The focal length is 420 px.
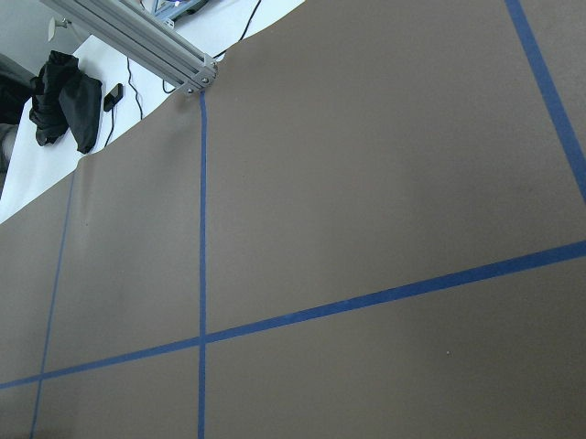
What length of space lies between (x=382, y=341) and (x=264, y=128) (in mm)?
296

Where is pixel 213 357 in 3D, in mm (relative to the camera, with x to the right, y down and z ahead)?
(-87, 153, 465)

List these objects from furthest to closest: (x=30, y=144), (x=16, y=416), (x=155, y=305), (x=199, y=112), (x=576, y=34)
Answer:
(x=30, y=144)
(x=16, y=416)
(x=199, y=112)
(x=155, y=305)
(x=576, y=34)

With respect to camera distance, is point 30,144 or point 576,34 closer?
point 576,34

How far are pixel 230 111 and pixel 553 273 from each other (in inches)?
17.10

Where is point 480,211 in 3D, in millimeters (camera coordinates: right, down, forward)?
(147, -5, 332)

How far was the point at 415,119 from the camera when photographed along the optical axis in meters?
0.393

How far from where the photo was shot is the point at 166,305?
0.544 meters

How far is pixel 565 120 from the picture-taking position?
31.3cm

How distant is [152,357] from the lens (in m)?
0.531

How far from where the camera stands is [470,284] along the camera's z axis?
1.054 feet

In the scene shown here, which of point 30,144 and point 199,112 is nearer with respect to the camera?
point 199,112

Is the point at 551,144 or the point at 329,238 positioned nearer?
the point at 551,144

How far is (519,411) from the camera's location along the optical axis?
0.279 metres

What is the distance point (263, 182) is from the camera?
49.6cm

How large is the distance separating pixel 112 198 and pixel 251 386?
0.446 meters

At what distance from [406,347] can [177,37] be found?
1.589 ft

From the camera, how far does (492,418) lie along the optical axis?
0.287m

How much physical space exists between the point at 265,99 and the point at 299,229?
195 mm

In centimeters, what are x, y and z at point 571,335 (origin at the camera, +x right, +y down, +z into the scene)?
(18.1, 7.6, 27.3)

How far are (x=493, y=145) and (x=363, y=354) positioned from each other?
203 millimetres

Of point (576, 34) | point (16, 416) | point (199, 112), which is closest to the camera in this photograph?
point (576, 34)

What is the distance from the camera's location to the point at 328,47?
49.4 centimetres
